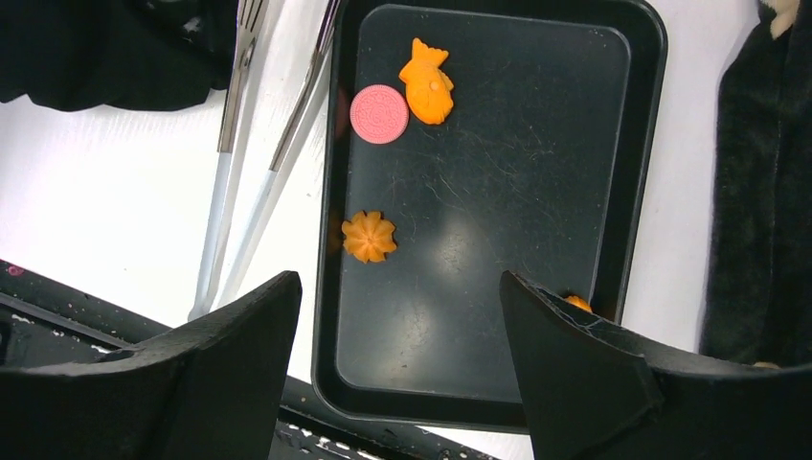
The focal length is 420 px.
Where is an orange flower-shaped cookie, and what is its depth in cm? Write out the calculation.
Location: (368, 230)
Opposite edges: (367, 214), (370, 260)
Size in pixels = sqrt((370 - 367)^2 + (260 - 214)^2) = 46 px
True size: about 3.7 cm
Distance from the camera = focal length * true size / size in pixels = 420 * 3.7 / 46 = 33.8 cm
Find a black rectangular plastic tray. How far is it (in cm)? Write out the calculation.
Location: (506, 187)
Opposite edges: (324, 198), (637, 220)
Size in pixels = sqrt((637 - 324)^2 + (220 - 198)^2) = 314 px
True size: about 23.9 cm
Distance from the camera = focal length * true size / size in pixels = 420 * 23.9 / 314 = 32.0 cm
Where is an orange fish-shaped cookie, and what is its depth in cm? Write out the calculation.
Location: (430, 85)
Opposite edges: (420, 40), (433, 124)
Size in pixels = sqrt((433 - 420)^2 + (124 - 40)^2) = 85 px
True size: about 6.2 cm
Distance from the camera = focal length * true size / size in pixels = 420 * 6.2 / 85 = 30.6 cm
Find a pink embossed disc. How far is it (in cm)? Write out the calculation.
Location: (379, 109)
Opposite edges: (358, 93), (400, 135)
Size in pixels = sqrt((400 - 358)^2 + (135 - 93)^2) = 59 px
True size: about 4.5 cm
Distance from the camera = focal length * true size / size in pixels = 420 * 4.5 / 59 = 32.0 cm
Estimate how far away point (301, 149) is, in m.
0.330
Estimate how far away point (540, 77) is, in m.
0.321
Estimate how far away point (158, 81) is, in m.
0.290
